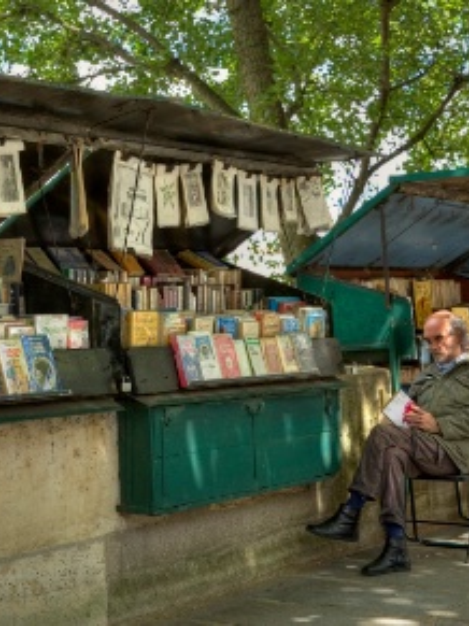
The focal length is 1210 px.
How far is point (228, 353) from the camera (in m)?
6.586
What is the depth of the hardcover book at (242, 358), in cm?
669.5
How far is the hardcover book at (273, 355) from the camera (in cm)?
690.8
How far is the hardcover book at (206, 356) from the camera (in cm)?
645.7
